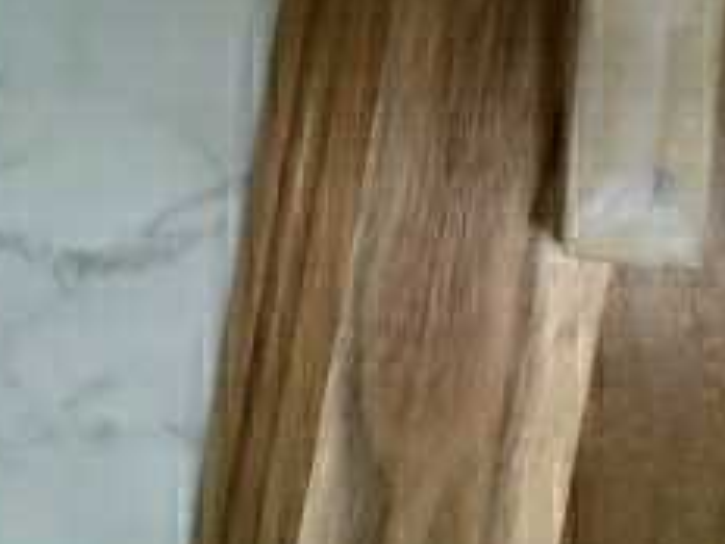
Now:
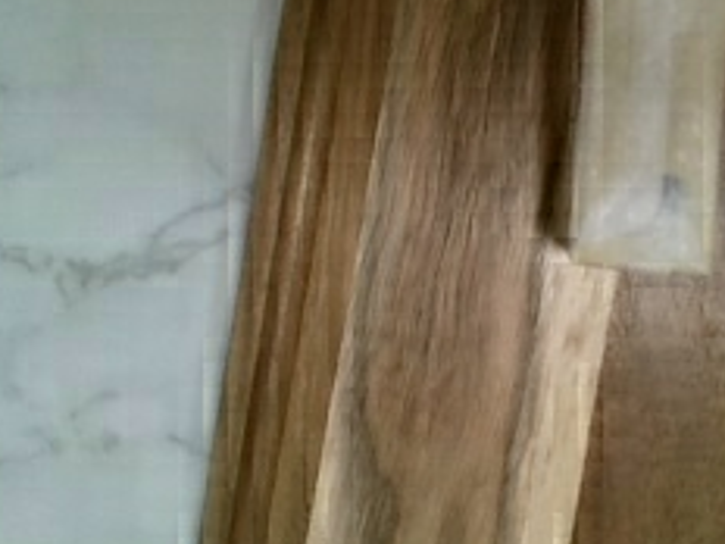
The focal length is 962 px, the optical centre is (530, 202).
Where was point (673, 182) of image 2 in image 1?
[666, 178]
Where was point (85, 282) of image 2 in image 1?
[83, 271]
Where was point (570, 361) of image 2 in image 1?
[562, 353]
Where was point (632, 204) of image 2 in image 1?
[625, 199]
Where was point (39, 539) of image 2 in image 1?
[35, 525]
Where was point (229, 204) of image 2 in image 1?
[227, 195]
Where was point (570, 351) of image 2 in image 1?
[563, 344]
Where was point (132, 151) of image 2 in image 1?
[130, 142]
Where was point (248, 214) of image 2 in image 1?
[245, 205]
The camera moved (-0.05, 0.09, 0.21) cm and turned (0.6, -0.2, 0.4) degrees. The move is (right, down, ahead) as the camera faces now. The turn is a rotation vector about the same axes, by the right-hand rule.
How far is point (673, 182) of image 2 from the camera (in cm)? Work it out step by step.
Same point in image 1: (666, 178)
Lens distortion: small
Without the rotation = (666, 178) rotated by (-0.6, 0.2, -0.4) degrees = (669, 187)
Disparity in y = 187 - 182 = 5 px, too small to triangulate
Estimated depth: about 20.0 cm
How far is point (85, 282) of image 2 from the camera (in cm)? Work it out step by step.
Same point in image 1: (83, 271)
Lens distortion: small
Without the rotation = (83, 271) rotated by (-0.6, 0.2, -0.4) degrees = (87, 284)
Disparity in x = 87 - 85 = 2 px, too small to triangulate
Estimated depth: about 25.0 cm
